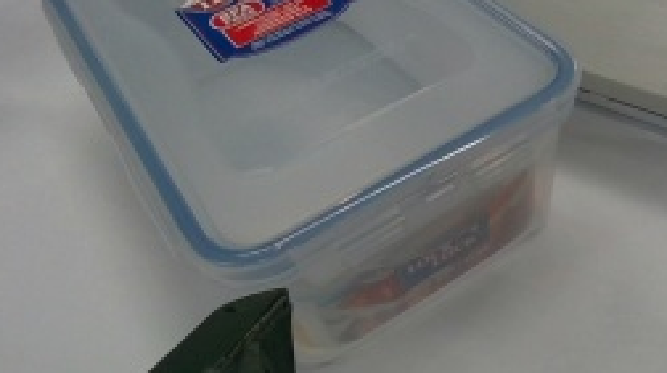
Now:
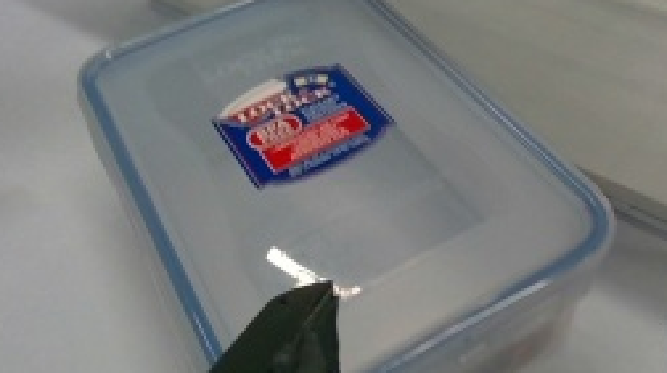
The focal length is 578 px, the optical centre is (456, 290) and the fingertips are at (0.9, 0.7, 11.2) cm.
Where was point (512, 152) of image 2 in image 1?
[475, 14]
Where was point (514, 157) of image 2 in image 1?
[478, 19]
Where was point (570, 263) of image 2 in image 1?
[537, 103]
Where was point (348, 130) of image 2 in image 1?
[310, 8]
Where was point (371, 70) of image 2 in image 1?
out of view
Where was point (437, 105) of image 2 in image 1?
out of view
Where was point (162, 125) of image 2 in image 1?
[126, 18]
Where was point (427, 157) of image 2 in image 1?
[390, 25]
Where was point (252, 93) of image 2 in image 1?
out of view
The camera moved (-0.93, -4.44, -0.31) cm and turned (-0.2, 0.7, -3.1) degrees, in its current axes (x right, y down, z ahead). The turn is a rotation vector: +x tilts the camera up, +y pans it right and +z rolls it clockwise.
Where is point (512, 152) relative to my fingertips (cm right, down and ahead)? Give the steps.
Same point in image 1: (475, 14)
Lens distortion: small
Without the rotation = (475, 14) rotated by (0.2, -0.7, 3.1) degrees = (483, 13)
Disparity in y = 13 - 152 = -139 px
Pixels from centre = 13 - 290 = -277 px
Depth = (focal length * move down - pixels from centre * move ahead) / disparity = (578 * (-4.44) - (-277) * (-0.31)) / (-139) = (-2566.32 - 85.87) / (-139) = -2652.19 / (-139) = 19.1 cm
Right of the camera = (x - centre x) * depth / focal length = (512 - 456) * 19.1 / 578 = 1.9 cm
Down from the camera = (y - centre y) * depth / focal length = (152 - 290) * 19.1 / 578 = -4.6 cm
From the fingertips = (right, down, depth) - fingertips = (1.9, -4.6, 19.1) - (0.9, 0.7, 11.2) = (1.0, -5.3, 7.9) cm
Between the fingers? no
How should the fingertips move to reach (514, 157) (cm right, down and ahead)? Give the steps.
Same point in image 1: (478, 19)
Lens distortion: small
Without the rotation = (478, 19) rotated by (0.2, -0.7, 3.1) degrees = (486, 18)
Disparity in y = 18 - 157 = -139 px
Pixels from centre = 18 - 290 = -272 px
Depth = (focal length * move down - pixels from centre * move ahead) / disparity = (578 * (-4.44) - (-272) * (-0.31)) / (-139) = (-2566.32 - 84.32) / (-139) = -2650.64 / (-139) = 19.1 cm
Right of the camera = (x - centre x) * depth / focal length = (514 - 456) * 19.1 / 578 = 1.9 cm
Down from the camera = (y - centre y) * depth / focal length = (157 - 290) * 19.1 / 578 = -4.4 cm
From the fingertips = (right, down, depth) - fingertips = (1.9, -4.4, 19.1) - (0.9, 0.7, 11.2) = (1.0, -5.1, 7.9) cm
Between the fingers? no
